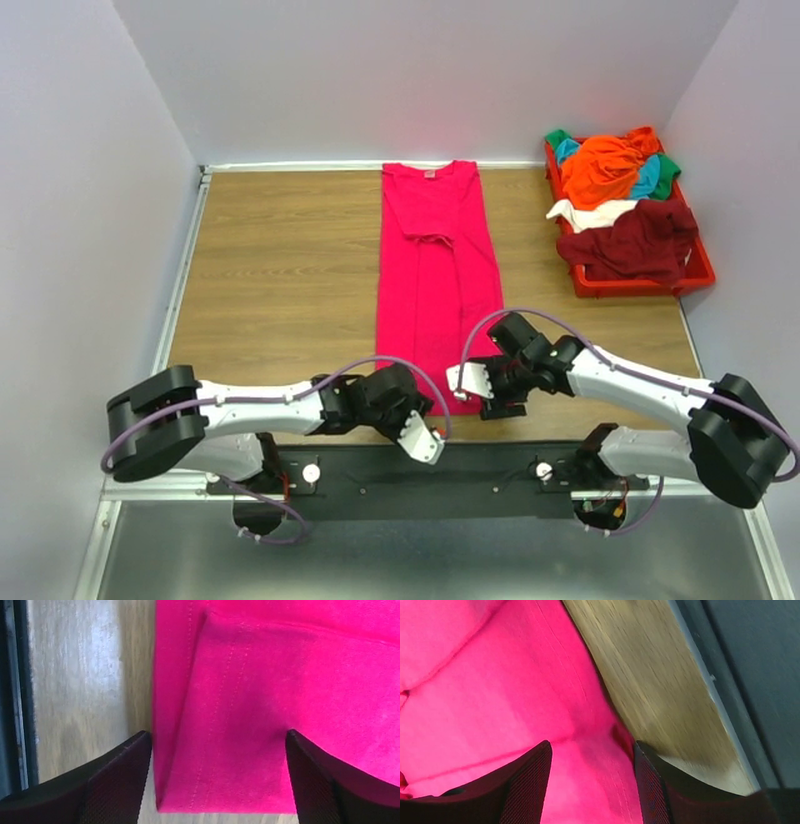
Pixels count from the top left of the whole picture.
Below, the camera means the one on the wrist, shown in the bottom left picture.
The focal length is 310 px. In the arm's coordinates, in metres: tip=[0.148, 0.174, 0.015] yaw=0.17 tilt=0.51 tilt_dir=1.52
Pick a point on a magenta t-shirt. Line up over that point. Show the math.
Magenta t-shirt: pixel (314, 623)
Where the gripper would land: (215, 733)
Gap right in the image ~ 0.045 m
Gap up in the image ~ 0.051 m
Image right, in the arm's axes = (cos(yaw), sin(yaw)) = (cos(0.17), sin(0.17)) = (0.986, 0.169)
Image up, in the arm's axes = (-sin(yaw), cos(yaw)) = (-0.169, 0.986)
Move = gap right * image right + gap up * image up = 0.045 * (0.986, 0.169) + 0.051 * (-0.169, 0.986) = (0.036, 0.058) m
New position = tip + move = (0.148, 0.174) + (0.036, 0.058) = (0.184, 0.232) m
Length of the move = sqrt(0.036**2 + 0.058**2) = 0.068 m
Lined up before the move (within 0.02 m)? 0.068 >= 0.02, so no
